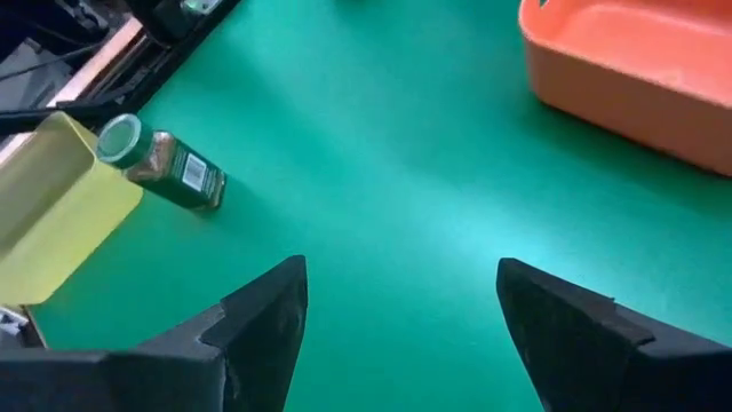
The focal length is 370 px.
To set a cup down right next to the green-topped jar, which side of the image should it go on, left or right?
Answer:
left
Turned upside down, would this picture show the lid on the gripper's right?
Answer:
yes
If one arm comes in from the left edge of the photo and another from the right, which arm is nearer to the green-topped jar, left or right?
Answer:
left
